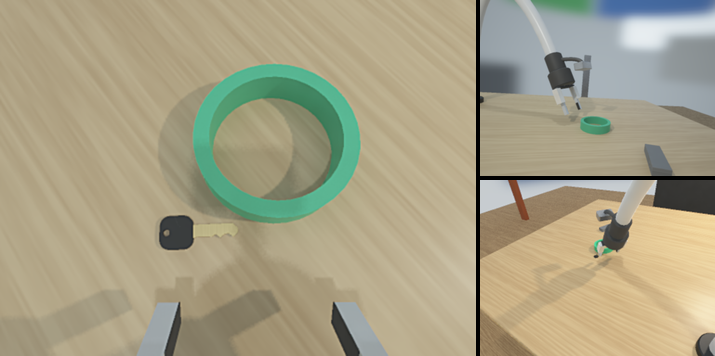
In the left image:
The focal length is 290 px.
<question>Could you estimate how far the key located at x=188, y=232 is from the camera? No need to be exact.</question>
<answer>approximately 17 cm</answer>
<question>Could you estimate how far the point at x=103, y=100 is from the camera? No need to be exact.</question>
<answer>approximately 20 cm</answer>
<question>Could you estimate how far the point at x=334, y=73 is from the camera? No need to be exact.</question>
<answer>approximately 20 cm</answer>
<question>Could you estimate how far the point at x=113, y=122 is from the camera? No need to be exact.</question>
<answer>approximately 19 cm</answer>
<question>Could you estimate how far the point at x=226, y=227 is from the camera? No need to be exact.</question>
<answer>approximately 17 cm</answer>
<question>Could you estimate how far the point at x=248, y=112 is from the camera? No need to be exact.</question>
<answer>approximately 19 cm</answer>
